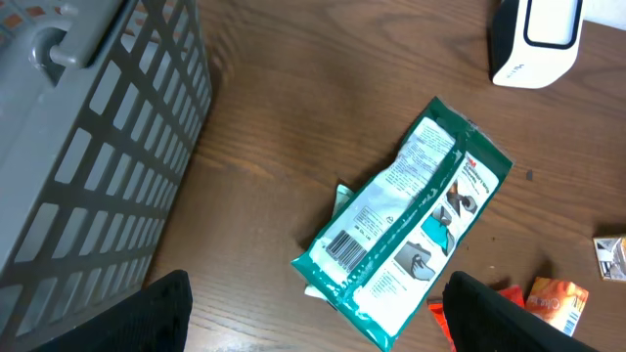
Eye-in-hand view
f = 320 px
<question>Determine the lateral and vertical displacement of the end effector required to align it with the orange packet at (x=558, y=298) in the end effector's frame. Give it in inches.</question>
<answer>10.7 in right and 8.0 in down</answer>
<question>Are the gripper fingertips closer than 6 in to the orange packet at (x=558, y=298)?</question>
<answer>No</answer>
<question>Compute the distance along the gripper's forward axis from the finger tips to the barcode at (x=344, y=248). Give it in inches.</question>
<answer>7.9 in</answer>
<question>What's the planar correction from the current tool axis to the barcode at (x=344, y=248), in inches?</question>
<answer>1.2 in right and 5.8 in down</answer>
